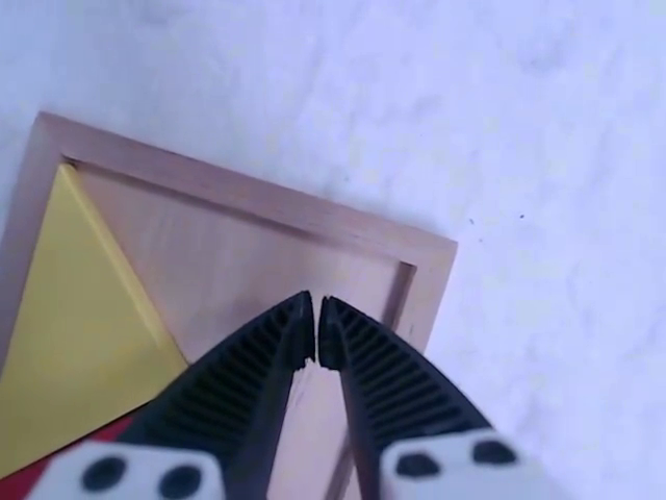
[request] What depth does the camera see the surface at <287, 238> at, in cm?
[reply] Approx. 14.0 cm
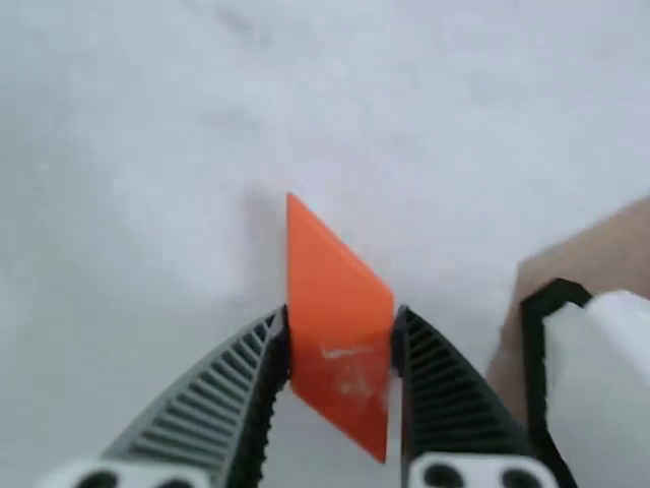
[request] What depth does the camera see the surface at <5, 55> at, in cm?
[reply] Approx. 12.1 cm
